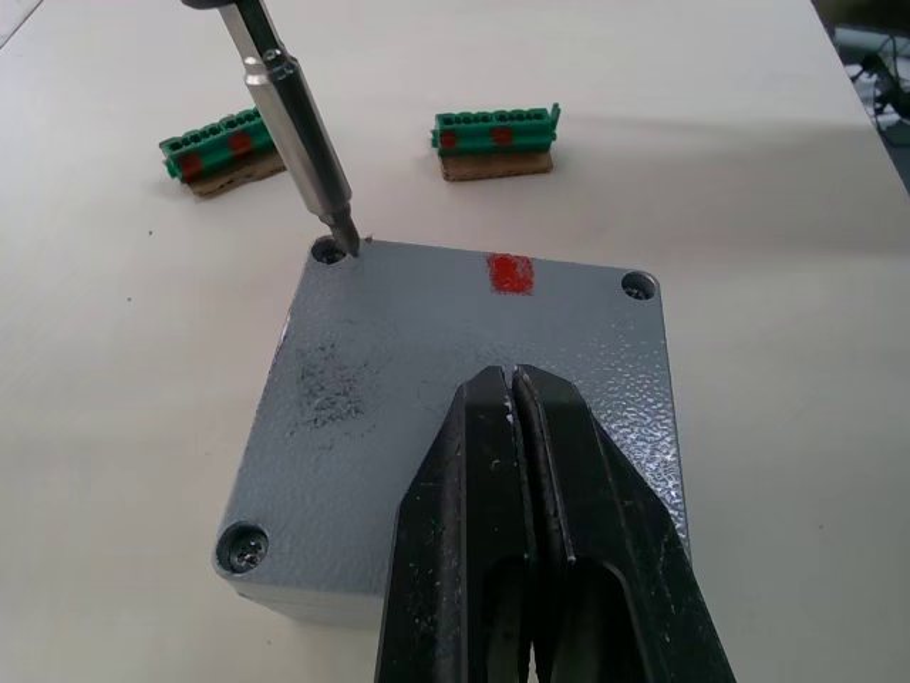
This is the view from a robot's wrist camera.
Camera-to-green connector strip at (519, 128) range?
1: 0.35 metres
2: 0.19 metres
2: 0.19 metres
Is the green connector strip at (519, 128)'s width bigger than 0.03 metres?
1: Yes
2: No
2: No
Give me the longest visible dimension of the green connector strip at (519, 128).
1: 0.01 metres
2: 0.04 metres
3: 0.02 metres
2: 0.04 metres
